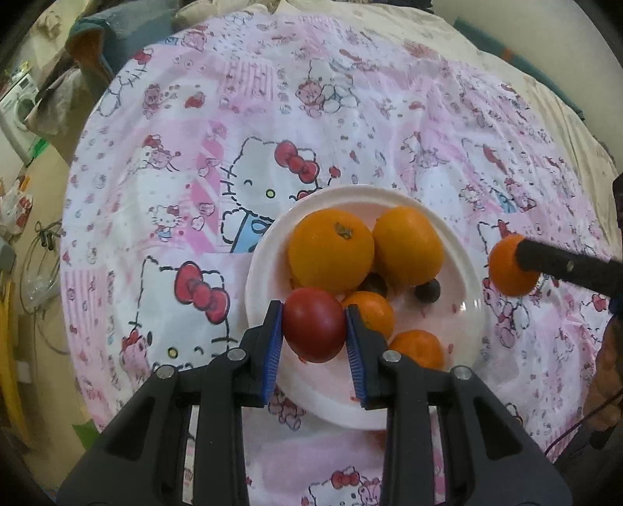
Depth of the white plate @ (472, 283) minus depth of the red fruit @ (313, 325)?
a. 79 mm b. 166 mm
a
how far is it the white plate @ (472, 283) to the red fruit @ (313, 325)
a. 166 mm b. 80 mm
a
please estimate depth for the point at (319, 408)
a. 125 mm b. 243 mm
a
How far does the camera sit from the bedsheet @ (155, 233)?
a. 408 mm b. 251 mm c. 154 mm
c
Which of these two is further from the camera: the point at (208, 284), the point at (178, 340)?
a. the point at (208, 284) b. the point at (178, 340)
a
Determine the distance from the bedsheet @ (155, 233) to the point at (161, 110).
a. 181 mm b. 95 mm c. 50 mm d. 346 mm
a
Could you estimate how far the point at (396, 173) is from the camera?
a. 477 mm b. 170 mm c. 338 mm d. 240 mm
d
What depth would a depth sensor at the camera report for the point at (344, 405)?
a. 133 mm b. 276 mm
a
